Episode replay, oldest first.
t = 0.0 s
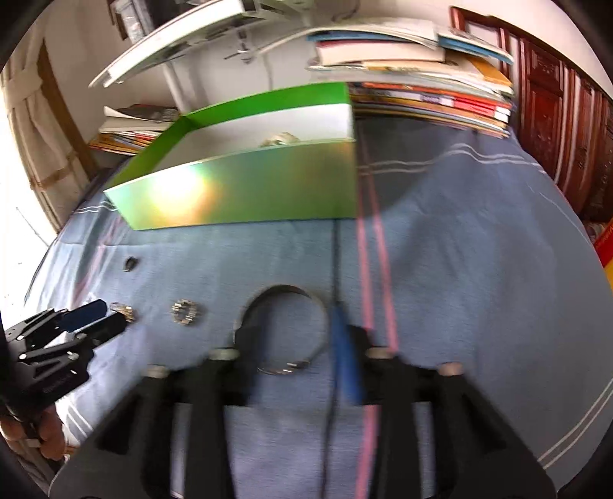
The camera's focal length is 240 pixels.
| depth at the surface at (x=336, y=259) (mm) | 172 |
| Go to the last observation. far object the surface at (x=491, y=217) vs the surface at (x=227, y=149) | surface at (x=227, y=149) |
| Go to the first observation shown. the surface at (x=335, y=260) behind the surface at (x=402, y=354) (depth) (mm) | 51 |
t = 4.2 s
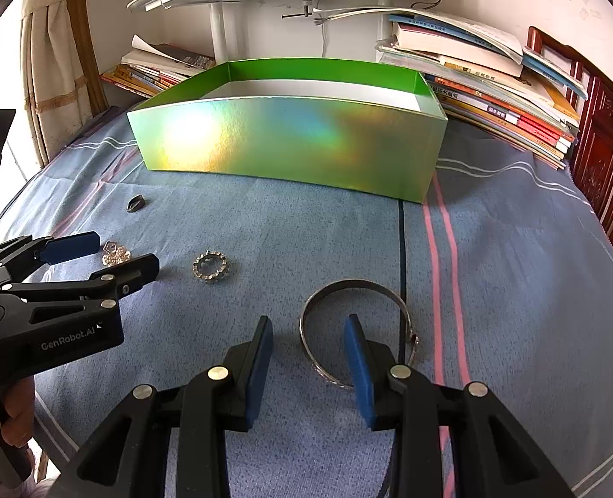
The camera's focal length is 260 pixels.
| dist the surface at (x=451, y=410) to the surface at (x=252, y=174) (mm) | 209 |
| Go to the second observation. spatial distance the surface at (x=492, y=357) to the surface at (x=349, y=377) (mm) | 83 |
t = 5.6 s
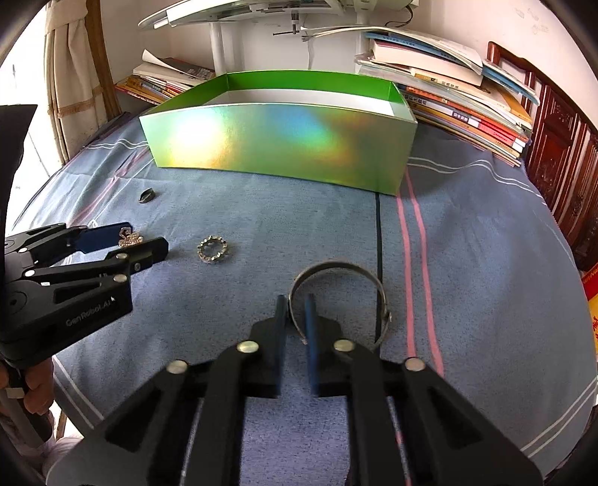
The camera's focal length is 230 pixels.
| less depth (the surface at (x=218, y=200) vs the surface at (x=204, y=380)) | surface at (x=204, y=380) |
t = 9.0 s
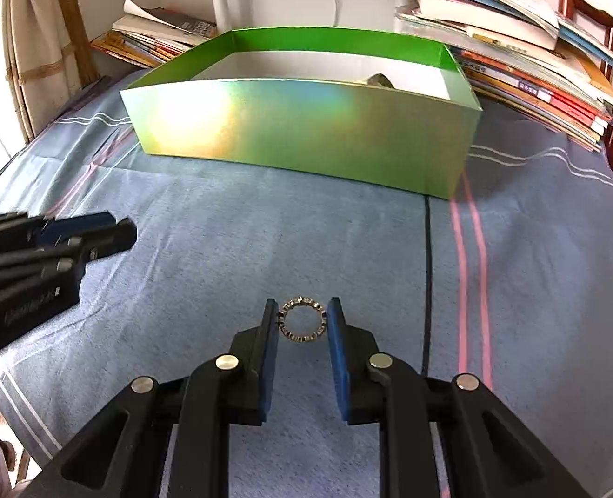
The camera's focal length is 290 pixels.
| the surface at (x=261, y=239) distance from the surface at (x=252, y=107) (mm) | 86 |
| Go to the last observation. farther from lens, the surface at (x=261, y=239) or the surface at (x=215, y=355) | surface at (x=261, y=239) |
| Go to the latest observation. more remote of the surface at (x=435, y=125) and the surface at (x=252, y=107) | surface at (x=252, y=107) |
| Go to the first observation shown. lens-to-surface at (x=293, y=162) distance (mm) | 157 |
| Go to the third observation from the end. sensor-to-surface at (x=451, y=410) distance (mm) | 60 |
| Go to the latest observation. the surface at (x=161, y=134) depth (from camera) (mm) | 211 |
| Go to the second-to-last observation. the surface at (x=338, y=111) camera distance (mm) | 147 |
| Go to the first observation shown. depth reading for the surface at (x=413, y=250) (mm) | 160 |
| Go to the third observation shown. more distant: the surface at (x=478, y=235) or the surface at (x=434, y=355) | surface at (x=478, y=235) |
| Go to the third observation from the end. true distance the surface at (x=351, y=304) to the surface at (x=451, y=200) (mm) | 126 |
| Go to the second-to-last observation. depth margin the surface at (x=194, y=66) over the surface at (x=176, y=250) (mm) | 292 |
